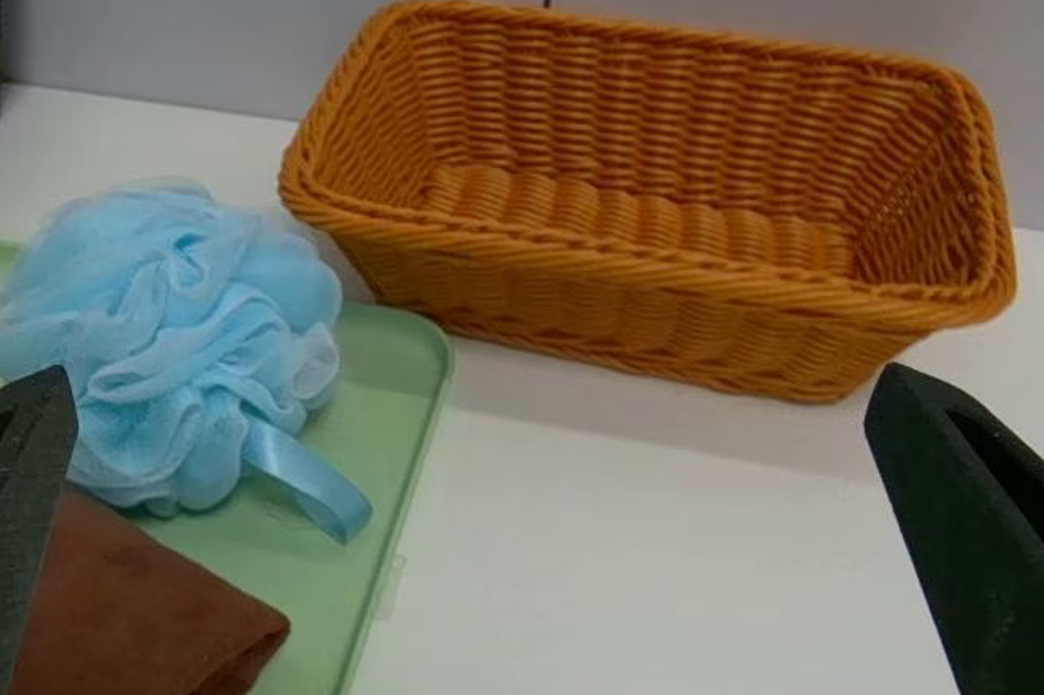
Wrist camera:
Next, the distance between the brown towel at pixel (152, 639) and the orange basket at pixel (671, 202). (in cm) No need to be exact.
approx 37 cm

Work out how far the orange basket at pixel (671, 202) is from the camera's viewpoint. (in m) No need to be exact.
Roughly 0.54 m.

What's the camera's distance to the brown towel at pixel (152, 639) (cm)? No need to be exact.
That's 32 cm.

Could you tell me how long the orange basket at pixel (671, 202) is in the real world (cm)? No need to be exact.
It's about 29 cm long.

